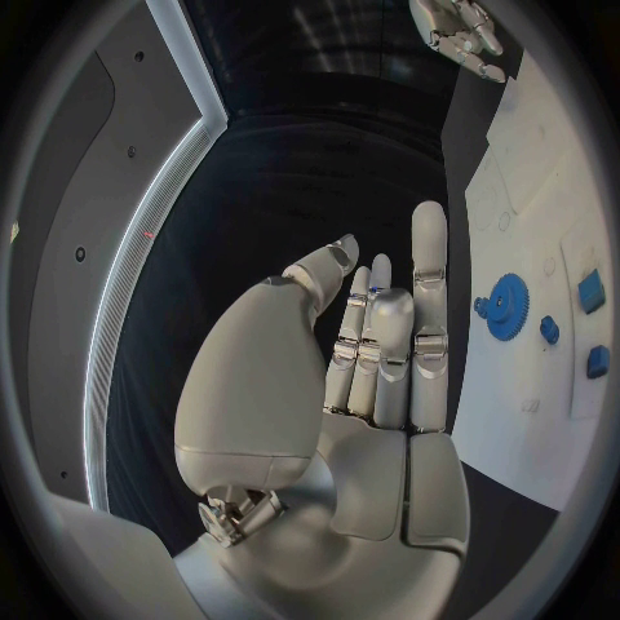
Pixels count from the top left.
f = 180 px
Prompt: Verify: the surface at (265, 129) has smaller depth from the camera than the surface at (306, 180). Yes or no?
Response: No.

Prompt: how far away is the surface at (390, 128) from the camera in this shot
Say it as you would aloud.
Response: Eighty centimetres.

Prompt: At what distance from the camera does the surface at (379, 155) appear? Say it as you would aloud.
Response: Seventy-five centimetres.

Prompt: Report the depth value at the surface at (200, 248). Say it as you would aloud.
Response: Eighty-three centimetres.

